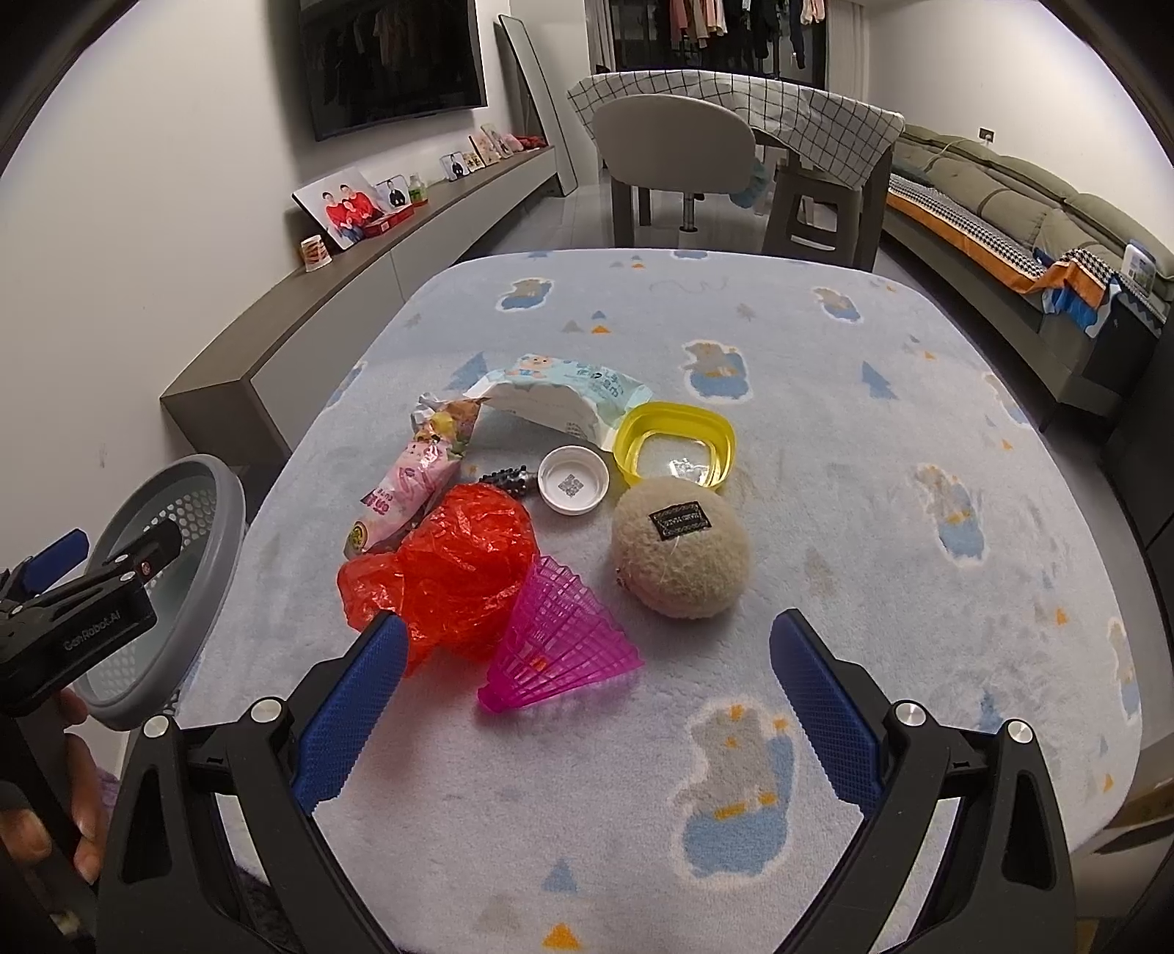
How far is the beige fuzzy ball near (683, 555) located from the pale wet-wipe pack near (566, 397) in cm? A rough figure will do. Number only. 14
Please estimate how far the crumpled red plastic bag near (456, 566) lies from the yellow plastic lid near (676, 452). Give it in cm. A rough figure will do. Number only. 16
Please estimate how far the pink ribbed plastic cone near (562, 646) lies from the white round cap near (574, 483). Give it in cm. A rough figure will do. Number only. 11
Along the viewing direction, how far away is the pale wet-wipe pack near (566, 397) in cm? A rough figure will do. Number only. 28
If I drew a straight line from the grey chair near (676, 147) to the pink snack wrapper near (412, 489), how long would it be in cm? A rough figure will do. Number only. 90
